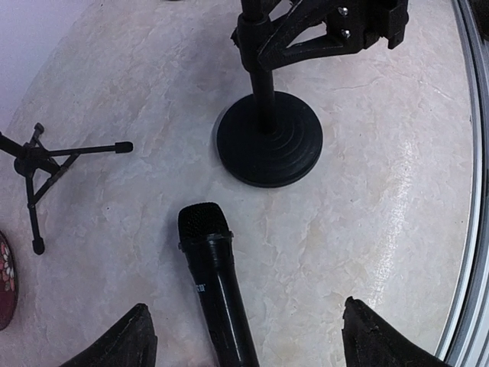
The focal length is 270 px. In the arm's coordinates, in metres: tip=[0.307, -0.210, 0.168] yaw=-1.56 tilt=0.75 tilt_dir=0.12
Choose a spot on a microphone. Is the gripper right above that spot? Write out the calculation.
Microphone: at (206, 236)
Where the gripper would land: (265, 283)
Gap right in the picture ≈ -0.046 m
Gap up in the picture ≈ 0.042 m
Picture right, in the arm's axes = (cos(yaw), sin(yaw)) = (cos(-1.56), sin(-1.56)) = (0.011, -1.000)
Picture up, in the arm's axes = (-sin(yaw), cos(yaw)) = (1.000, 0.011)
Move = gap right * picture right + gap up * picture up = -0.046 * (0.011, -1.000) + 0.042 * (1.000, 0.011) = (0.041, 0.046) m
New position = tip + move = (0.307, -0.210) + (0.041, 0.046) = (0.348, -0.164) m
Length of the move = sqrt(0.041^2 + 0.046^2) = 0.062 m
Lined up (within 0.02 m)? 0.062 >= 0.02, so no
